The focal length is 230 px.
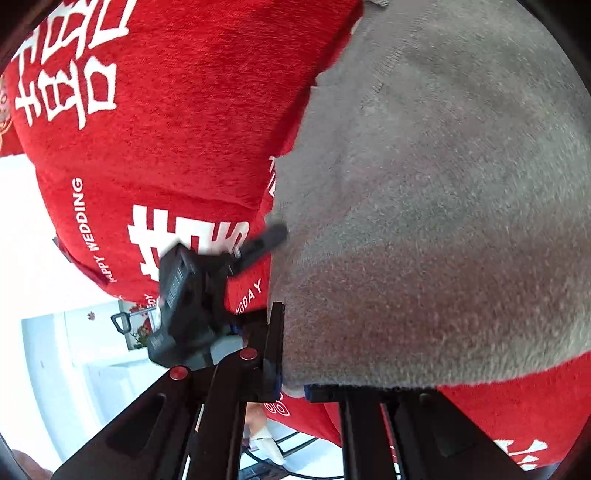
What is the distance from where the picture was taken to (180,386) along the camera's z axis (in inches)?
2.59

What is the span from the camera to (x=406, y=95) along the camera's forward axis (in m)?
0.100

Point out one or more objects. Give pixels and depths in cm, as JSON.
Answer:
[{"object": "grey hem", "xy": [369, 380], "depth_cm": 6.4}]

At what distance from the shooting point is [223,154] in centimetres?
26.0

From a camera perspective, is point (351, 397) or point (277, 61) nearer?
point (351, 397)

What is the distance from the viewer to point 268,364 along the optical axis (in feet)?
0.267

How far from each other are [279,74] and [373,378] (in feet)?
0.799

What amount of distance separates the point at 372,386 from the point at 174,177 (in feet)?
1.108

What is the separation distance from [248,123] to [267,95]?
0.137 ft

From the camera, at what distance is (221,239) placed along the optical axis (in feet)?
1.462

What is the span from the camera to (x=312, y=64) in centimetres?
16.8

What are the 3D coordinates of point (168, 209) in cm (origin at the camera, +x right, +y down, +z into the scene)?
(-22.6, -7.5, 36.7)

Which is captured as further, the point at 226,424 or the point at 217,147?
the point at 217,147

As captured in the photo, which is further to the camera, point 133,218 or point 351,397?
point 133,218

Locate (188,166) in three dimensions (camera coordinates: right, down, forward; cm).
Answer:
(-14.1, -11.5, 27.1)

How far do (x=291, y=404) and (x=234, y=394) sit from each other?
1.143ft

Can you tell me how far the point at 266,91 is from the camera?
0.189 meters

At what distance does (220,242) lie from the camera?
45.2 centimetres
